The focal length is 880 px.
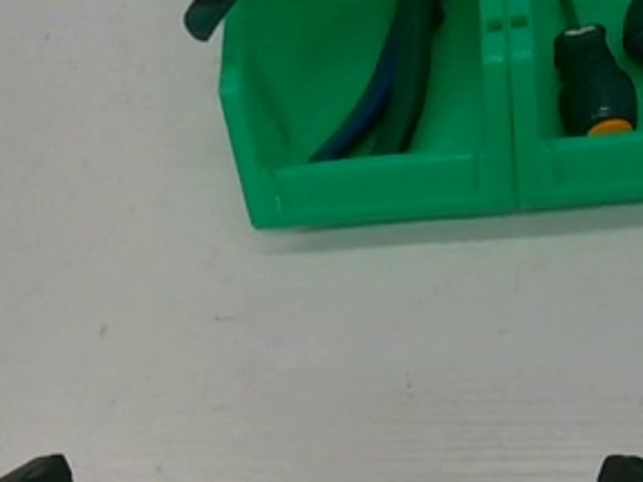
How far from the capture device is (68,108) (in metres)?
0.491

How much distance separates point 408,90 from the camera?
0.422 meters

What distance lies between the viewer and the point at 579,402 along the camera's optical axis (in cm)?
36.9

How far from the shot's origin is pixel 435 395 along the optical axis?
1.259 ft

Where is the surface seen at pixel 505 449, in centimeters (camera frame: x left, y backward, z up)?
(-7.9, -36.8, -8.9)

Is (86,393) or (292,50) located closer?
(86,393)

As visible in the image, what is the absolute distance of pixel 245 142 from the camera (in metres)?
0.387

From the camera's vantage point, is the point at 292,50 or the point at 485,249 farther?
the point at 292,50

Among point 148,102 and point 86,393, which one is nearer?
point 86,393

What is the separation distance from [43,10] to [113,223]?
14.8cm

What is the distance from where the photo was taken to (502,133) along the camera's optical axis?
367mm

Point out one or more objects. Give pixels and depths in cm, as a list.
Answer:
- green tray (390, 196): 39.2 cm

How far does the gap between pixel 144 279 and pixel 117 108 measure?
0.102 m

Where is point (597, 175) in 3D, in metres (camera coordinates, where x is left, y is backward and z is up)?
(-0.116, -0.374, 0.027)

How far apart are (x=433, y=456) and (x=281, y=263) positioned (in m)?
0.119

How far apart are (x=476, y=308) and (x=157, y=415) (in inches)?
6.14

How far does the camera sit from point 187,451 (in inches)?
15.71

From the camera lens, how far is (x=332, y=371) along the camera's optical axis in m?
0.399
